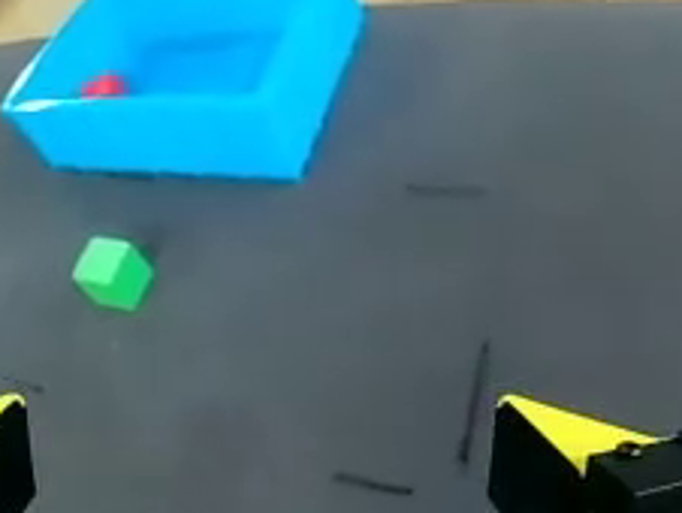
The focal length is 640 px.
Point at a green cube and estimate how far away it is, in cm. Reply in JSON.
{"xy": [113, 276], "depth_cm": 35.0}
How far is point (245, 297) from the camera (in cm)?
34.6
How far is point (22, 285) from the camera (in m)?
0.413
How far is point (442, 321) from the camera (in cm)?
29.6
